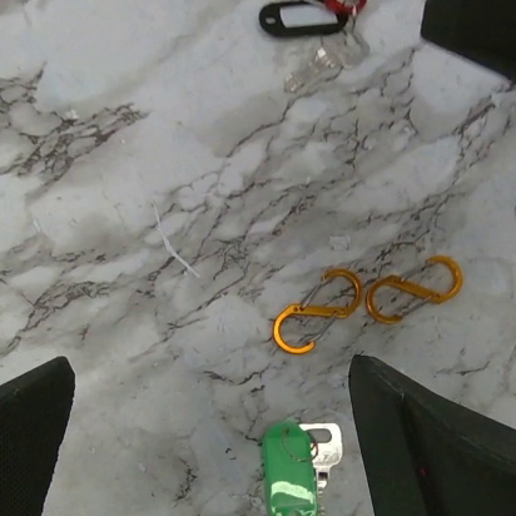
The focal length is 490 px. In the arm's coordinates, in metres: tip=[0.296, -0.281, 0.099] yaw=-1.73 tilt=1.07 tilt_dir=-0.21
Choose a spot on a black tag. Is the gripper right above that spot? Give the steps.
Black tag: at (282, 19)
Going straight down, the gripper lands at: (204, 380)
Gap right in the image ≈ 0.041 m
Gap up in the image ≈ 0.189 m
Image right, in the arm's axes = (cos(yaw), sin(yaw)) = (cos(-1.73), sin(-1.73)) = (-0.159, -0.987)
Image up, in the arm's axes = (-sin(yaw), cos(yaw)) = (0.987, -0.159)
Move = gap right × image right + gap up × image up = 0.041 × (-0.159, -0.987) + 0.189 × (0.987, -0.159) = (0.180, -0.071) m
New position = tip + move = (0.296, -0.281) + (0.180, -0.071) = (0.476, -0.352) m
Length of the move = √(0.180² + (-0.071)²) = 0.193 m
Lined up (within 0.02 m)? 0.193 ≥ 0.02, so no
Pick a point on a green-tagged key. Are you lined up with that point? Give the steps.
Green-tagged key: at (289, 479)
Going straight down, the gripper lands at: (204, 380)
Gap right in the image ≈ 0.038 m
Gap up in the image ≈ -0.045 m
Image right, in the arm's axes = (cos(yaw), sin(yaw)) = (cos(-1.73), sin(-1.73)) = (-0.159, -0.987)
Image up, in the arm's axes = (-sin(yaw), cos(yaw)) = (0.987, -0.159)
Move = gap right × image right + gap up × image up = 0.038 × (-0.159, -0.987) + (-0.045) × (0.987, -0.159) = (-0.050, -0.030) m
New position = tip + move = (0.296, -0.281) + (-0.050, -0.030) = (0.246, -0.311) m
Length of the move = √((-0.050)² + (-0.030)²) = 0.058 m
Lined up (within 0.02 m)? 0.058 ≥ 0.02, so no
